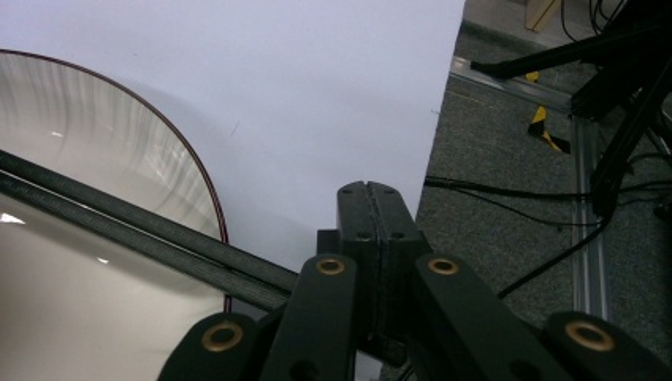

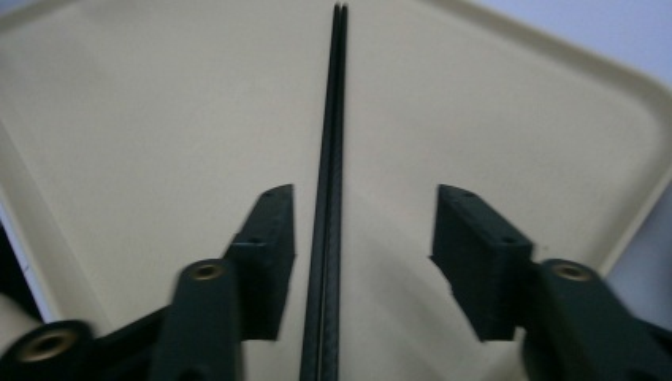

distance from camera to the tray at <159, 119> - 19.3 cm
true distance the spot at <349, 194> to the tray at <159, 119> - 11.9 cm
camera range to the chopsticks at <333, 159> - 16.6 cm
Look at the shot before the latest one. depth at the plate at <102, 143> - 12.3 cm
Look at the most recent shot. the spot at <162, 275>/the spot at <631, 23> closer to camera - the spot at <162, 275>
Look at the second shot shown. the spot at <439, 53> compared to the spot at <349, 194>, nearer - the spot at <349, 194>
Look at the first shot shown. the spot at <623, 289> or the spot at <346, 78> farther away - the spot at <623, 289>
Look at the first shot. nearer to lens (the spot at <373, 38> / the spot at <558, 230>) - the spot at <373, 38>
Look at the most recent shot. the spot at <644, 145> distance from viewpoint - 15.7 cm
